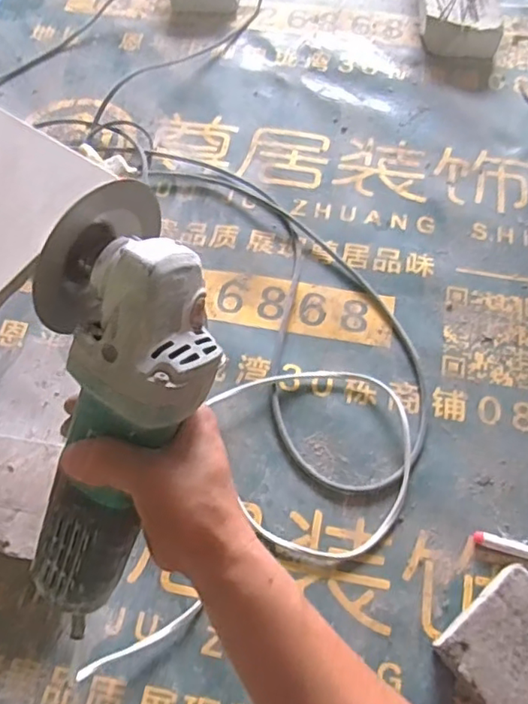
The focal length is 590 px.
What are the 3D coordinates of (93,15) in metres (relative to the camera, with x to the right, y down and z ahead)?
(-0.263, -0.519, 0.891)

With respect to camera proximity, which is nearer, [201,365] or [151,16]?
[201,365]

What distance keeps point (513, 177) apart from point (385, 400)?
1.141 feet

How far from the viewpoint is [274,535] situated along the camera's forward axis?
0.579 meters

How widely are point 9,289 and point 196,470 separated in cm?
14.0

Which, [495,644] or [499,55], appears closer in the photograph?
[495,644]

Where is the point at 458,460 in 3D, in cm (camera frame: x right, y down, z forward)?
(19.8, 11.1, 60.1)

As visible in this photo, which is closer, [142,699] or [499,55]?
[142,699]

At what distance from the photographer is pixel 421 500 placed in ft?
1.915

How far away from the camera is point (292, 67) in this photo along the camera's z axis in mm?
830

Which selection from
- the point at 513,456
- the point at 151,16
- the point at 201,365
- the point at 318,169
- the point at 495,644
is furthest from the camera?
the point at 151,16

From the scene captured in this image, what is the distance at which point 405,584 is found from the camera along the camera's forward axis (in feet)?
1.837

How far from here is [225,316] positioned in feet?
2.222

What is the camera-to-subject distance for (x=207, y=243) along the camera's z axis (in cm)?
72.0

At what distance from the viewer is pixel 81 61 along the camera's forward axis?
85.4 centimetres

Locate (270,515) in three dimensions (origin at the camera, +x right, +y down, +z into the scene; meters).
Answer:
(0.006, 0.161, 0.588)

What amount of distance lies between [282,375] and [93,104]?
489 mm

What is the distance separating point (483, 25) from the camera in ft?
2.549

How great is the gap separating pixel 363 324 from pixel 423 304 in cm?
7.5

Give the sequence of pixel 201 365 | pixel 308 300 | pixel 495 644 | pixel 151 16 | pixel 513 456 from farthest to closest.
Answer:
pixel 151 16 > pixel 308 300 > pixel 513 456 > pixel 495 644 > pixel 201 365

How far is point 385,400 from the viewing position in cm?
62.7

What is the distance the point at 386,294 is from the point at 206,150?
1.025ft

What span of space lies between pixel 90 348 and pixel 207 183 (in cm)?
48.9
